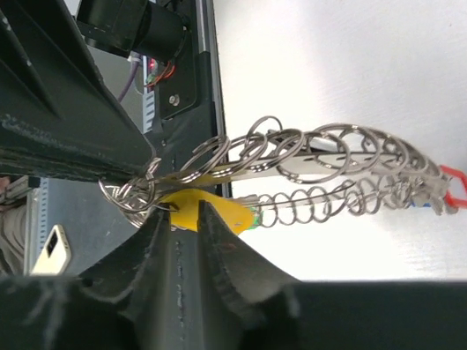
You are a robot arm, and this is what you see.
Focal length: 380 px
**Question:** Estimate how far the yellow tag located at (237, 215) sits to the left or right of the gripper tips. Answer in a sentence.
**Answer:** Taken left-right from the claw, the yellow tag located at (237, 215) is located 2.4 centimetres to the right.

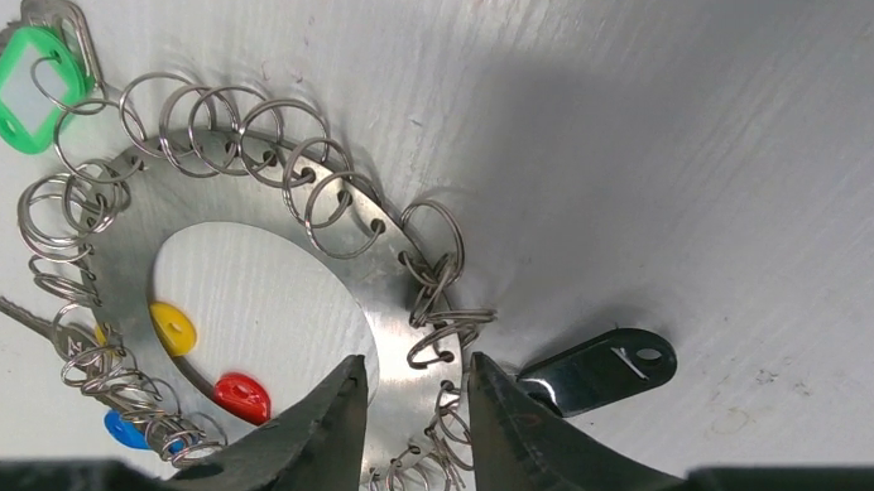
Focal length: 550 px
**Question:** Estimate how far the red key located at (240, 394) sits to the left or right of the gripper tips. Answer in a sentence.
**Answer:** Taken left-right from the claw, the red key located at (240, 394) is located 6.8 centimetres to the left.

